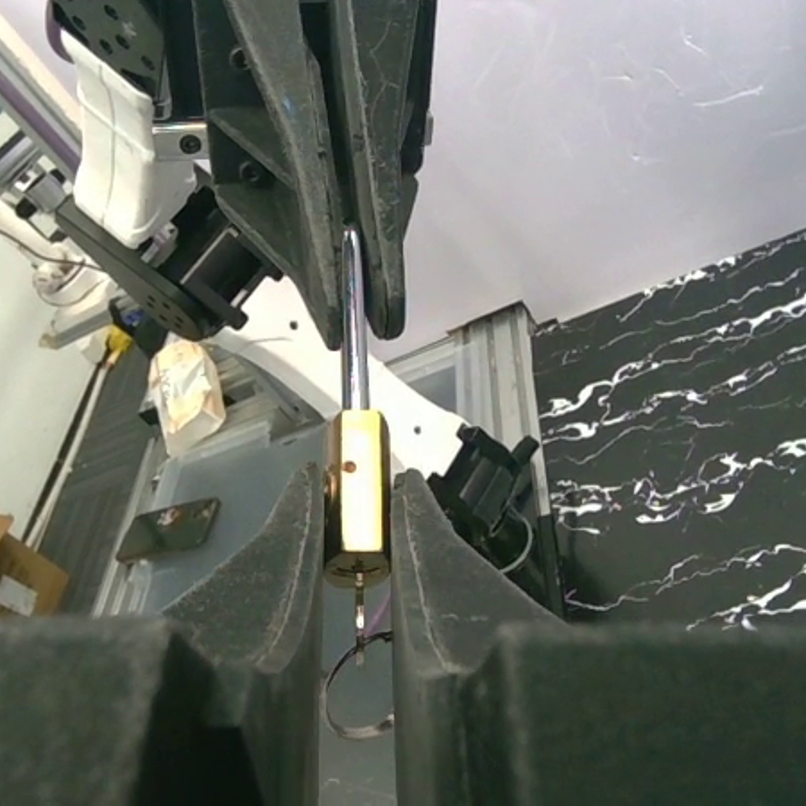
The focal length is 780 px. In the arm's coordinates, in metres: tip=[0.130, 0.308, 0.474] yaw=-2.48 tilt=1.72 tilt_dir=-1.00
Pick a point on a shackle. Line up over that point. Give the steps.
Shackle: at (346, 330)
Spot straight below the gripper: (362, 483)
Error right in the image ≈ 0.005 m, ignoring height (the point only appears left of the landing spot because of the viewpoint)
Error up in the image ≈ 0.028 m
Image right, in the arm's axes = (cos(yaw), sin(yaw)) = (cos(-2.48), sin(-2.48)) = (-0.789, -0.614)
Image up, in the arm's axes = (-sin(yaw), cos(yaw)) = (0.614, -0.789)
Move = error right × image right + error up × image up = 0.005 × (-0.789, -0.614) + 0.028 × (0.614, -0.789) = (0.013, -0.025) m
Target = tip + move = (0.130, 0.308) + (0.013, -0.025) = (0.143, 0.283) m
Distance to move = √(0.013² + (-0.025)²) = 0.028 m
Lined up to begin with (within 0.02 m)? 0.028 ≥ 0.02, so no
